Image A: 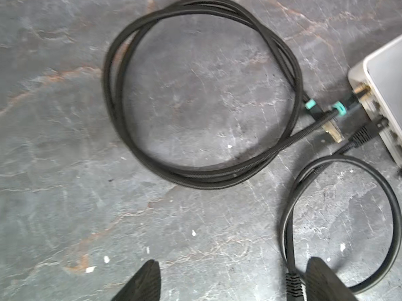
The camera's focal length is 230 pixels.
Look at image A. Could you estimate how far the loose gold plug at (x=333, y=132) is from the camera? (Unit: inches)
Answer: 7.4 inches
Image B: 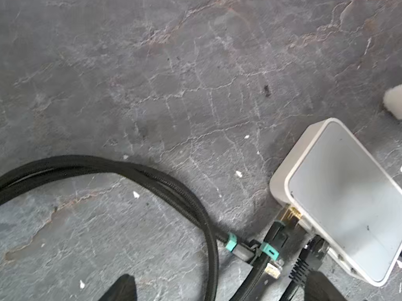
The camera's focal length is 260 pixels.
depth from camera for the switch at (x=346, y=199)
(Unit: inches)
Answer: 7.2 inches
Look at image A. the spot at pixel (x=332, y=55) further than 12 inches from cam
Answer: no
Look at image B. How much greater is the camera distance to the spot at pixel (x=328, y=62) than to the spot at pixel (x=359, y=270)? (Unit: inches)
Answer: 1.4 inches
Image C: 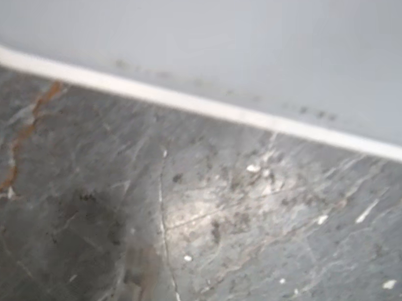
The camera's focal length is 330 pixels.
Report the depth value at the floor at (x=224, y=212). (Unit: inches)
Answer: 3.5 inches
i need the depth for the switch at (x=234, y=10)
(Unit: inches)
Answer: 2.2 inches
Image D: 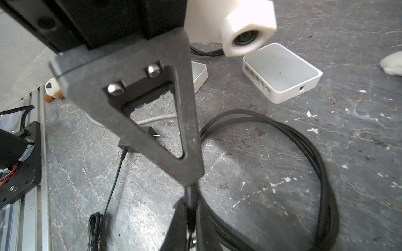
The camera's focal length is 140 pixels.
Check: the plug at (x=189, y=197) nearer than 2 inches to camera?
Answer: no
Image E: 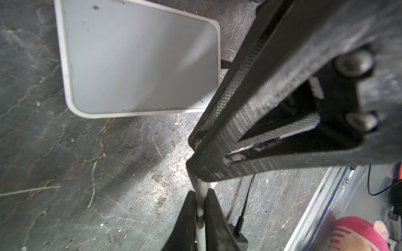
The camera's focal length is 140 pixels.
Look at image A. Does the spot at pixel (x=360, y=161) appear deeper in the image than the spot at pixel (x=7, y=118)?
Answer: no
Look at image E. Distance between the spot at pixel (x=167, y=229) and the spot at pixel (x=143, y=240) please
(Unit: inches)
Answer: 0.9 inches
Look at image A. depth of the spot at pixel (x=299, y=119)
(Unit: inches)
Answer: 7.9 inches
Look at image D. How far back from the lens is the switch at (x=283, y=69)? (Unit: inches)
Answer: 8.5 inches
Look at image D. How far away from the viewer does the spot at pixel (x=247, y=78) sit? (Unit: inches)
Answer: 10.2 inches
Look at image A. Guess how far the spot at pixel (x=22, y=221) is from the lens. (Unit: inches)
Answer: 8.2 inches
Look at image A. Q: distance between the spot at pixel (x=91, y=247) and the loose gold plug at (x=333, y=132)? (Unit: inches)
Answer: 8.9 inches
